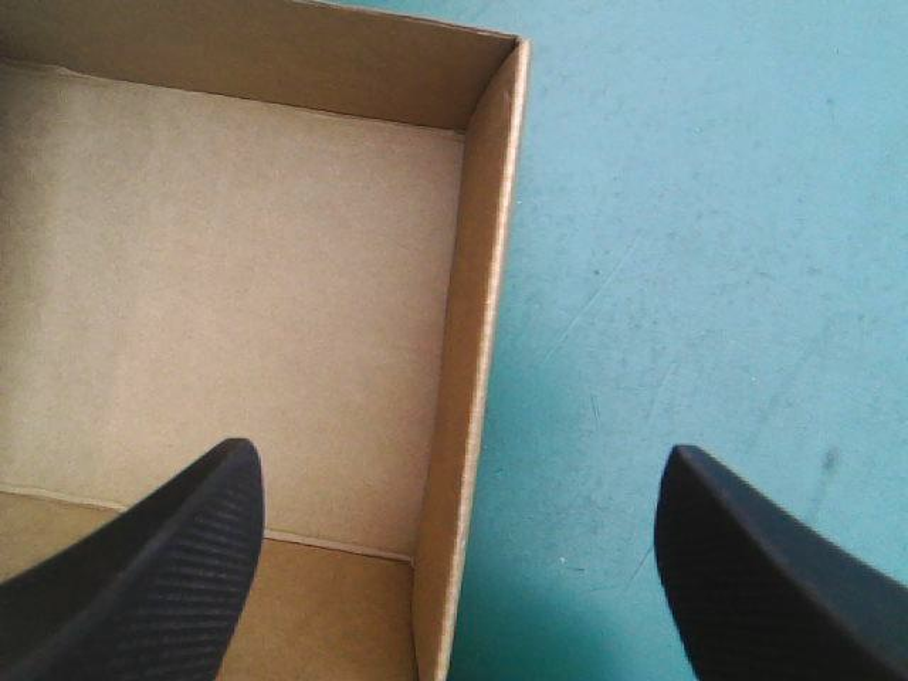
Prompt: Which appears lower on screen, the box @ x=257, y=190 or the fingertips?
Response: the fingertips

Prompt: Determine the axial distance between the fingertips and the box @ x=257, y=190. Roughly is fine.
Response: 19 centimeters

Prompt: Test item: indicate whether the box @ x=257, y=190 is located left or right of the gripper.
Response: left

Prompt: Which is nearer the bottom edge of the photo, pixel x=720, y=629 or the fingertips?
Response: pixel x=720, y=629

